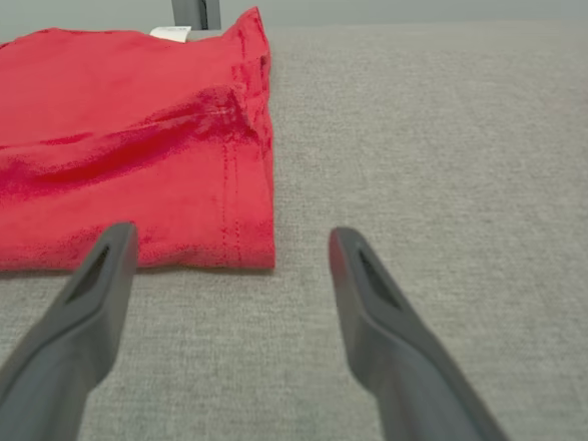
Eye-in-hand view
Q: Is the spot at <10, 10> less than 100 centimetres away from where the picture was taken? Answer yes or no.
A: yes
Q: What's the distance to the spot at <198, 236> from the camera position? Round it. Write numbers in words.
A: seventeen centimetres
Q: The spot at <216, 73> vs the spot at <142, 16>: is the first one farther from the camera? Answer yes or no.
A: no
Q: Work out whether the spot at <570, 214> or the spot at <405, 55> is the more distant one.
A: the spot at <405, 55>
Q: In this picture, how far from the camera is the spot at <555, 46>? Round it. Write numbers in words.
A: thirty-four centimetres
